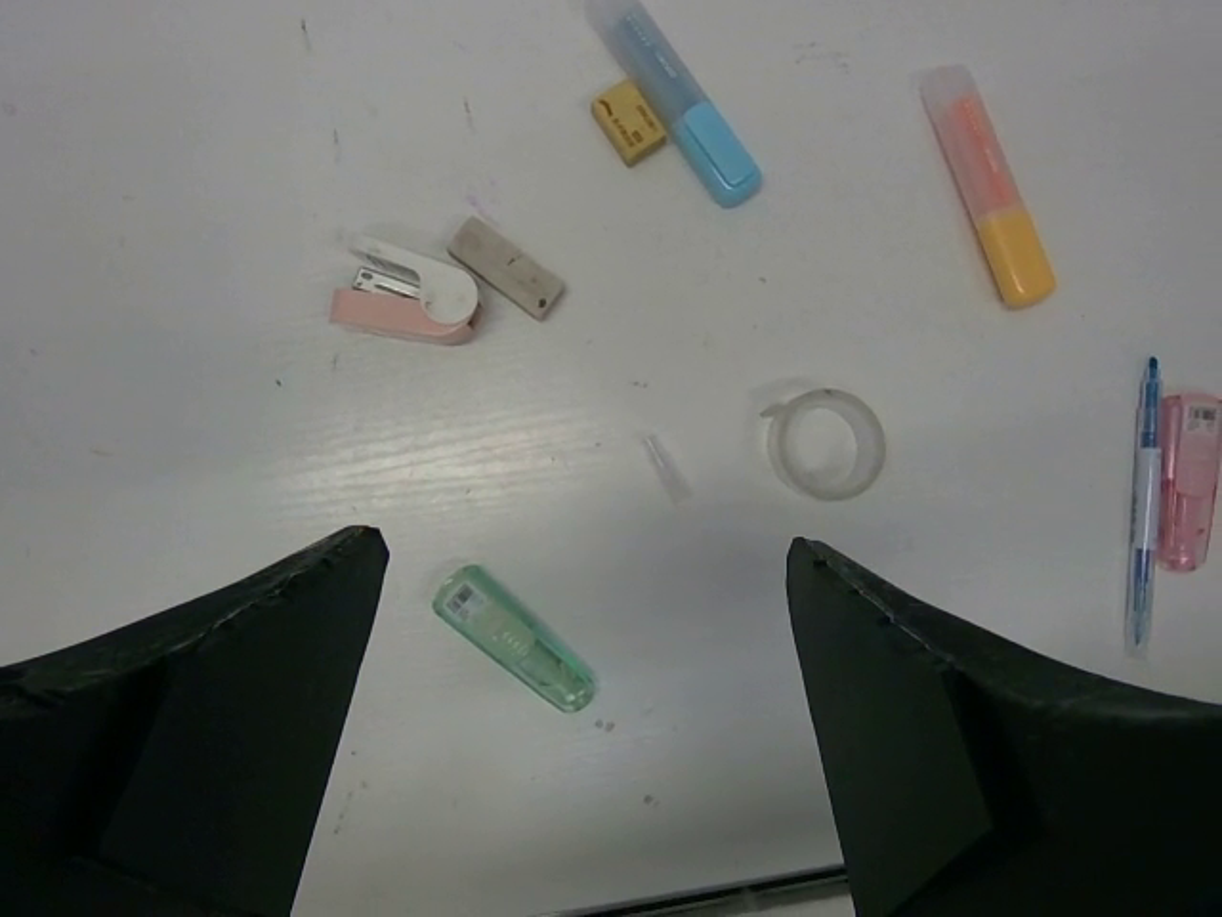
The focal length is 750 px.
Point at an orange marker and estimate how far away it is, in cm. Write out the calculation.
Location: (951, 100)
Edges: (941, 69), (1034, 302)
Size in the image = √((1034 - 941)² + (302 - 69)²) = 251 px
Actual size ≈ 12.2 cm
Distance = focal length · actual size / size in the image = 750 · 12.2 / 251 = 36.5 cm
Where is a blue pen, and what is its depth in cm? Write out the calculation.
Location: (1148, 467)
Edges: (1137, 654), (1153, 358)
Size in the image = √((1153 - 1137)² + (654 - 358)²) = 296 px
Actual size ≈ 14.3 cm
Distance = focal length · actual size / size in the image = 750 · 14.3 / 296 = 36.2 cm
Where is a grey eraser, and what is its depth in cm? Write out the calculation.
Location: (482, 249)
Edges: (458, 232), (554, 304)
Size in the image = √((554 - 458)² + (304 - 232)²) = 120 px
Actual size ≈ 5.5 cm
Distance = focal length · actual size / size in the image = 750 · 5.5 / 120 = 34.4 cm
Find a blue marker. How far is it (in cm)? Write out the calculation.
Location: (715, 151)
Edges: (655, 108), (696, 80)
Size in the image = √((696 - 655)² + (108 - 80)²) = 50 px
Actual size ≈ 2.3 cm
Distance = focal length · actual size / size in the image = 750 · 2.3 / 50 = 34.5 cm
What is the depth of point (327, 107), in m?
0.353
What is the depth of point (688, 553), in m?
0.353
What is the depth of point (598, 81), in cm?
35.7
